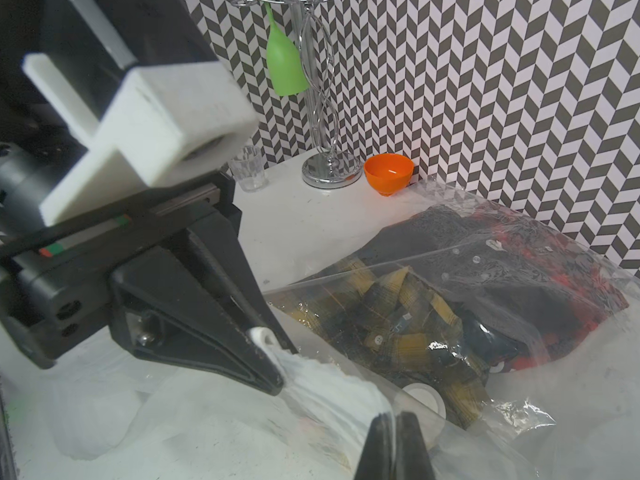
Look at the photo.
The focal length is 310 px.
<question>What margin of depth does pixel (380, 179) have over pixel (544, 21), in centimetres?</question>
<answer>25.2</answer>
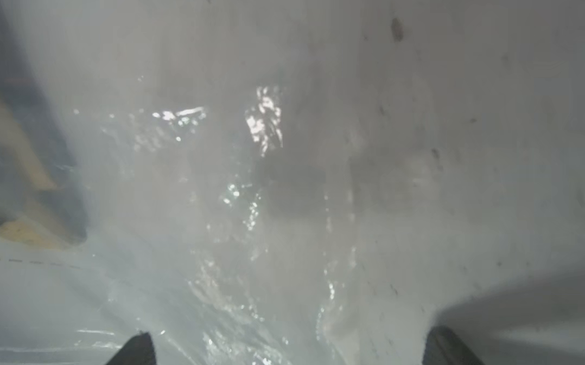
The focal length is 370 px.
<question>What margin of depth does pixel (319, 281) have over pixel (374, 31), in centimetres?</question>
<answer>4.6</answer>
